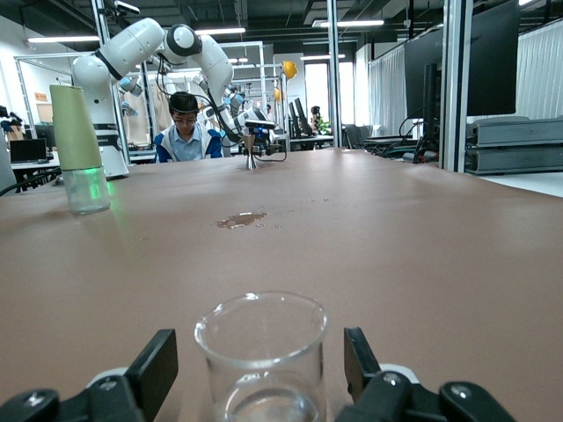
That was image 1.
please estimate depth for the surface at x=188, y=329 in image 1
roughly 23.7 cm
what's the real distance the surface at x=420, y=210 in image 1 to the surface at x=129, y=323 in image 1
roughly 40.9 cm
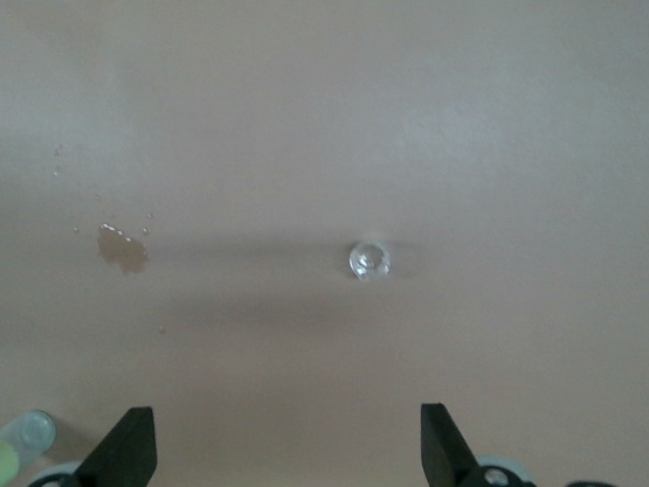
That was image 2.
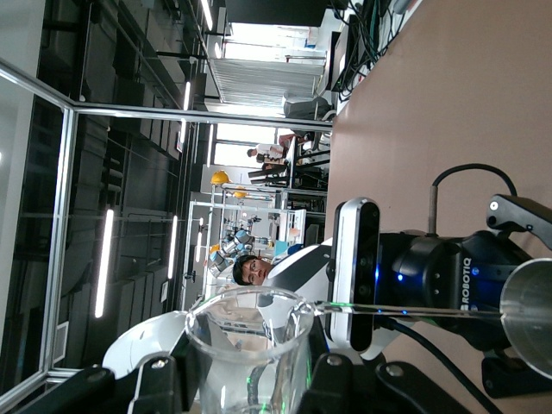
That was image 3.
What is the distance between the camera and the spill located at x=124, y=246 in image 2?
roughly 68.3 cm
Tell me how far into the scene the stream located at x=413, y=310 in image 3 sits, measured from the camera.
roughly 29.0 cm
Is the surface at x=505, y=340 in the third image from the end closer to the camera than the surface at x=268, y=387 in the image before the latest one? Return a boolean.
true
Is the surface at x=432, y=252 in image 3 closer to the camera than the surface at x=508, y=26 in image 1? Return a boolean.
true
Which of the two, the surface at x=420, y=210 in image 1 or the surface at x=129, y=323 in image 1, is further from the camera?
the surface at x=420, y=210 in image 1
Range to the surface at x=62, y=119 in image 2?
roughly 66.5 cm
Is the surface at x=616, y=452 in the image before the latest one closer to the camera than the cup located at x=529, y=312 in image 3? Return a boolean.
false
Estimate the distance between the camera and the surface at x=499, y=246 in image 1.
roughly 34.3 cm
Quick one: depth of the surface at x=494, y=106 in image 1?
roughly 108.7 cm
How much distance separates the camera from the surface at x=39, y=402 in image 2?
roughly 73.9 cm
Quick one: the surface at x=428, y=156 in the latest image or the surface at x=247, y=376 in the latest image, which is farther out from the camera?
the surface at x=428, y=156 in the latest image
